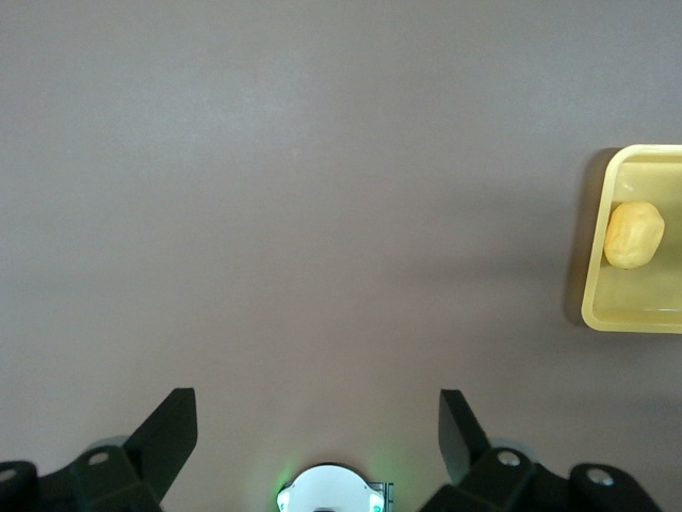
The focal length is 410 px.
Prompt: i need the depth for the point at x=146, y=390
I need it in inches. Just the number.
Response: 27.1

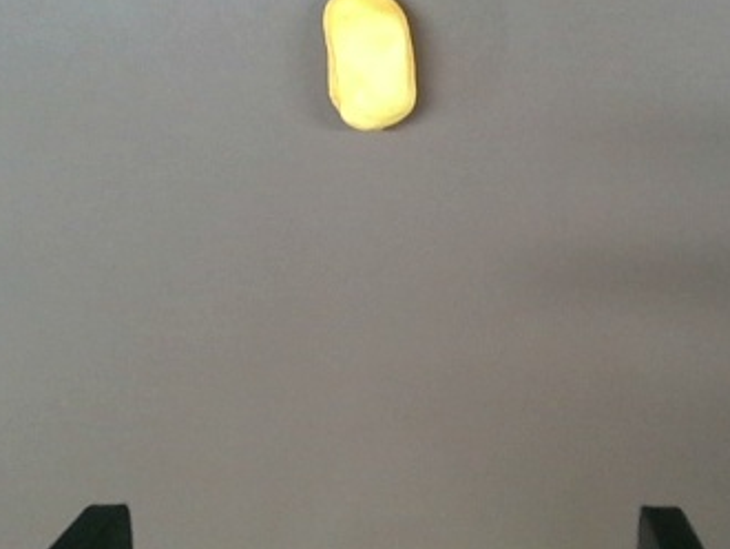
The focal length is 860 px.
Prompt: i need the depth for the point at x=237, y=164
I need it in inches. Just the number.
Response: 24.3

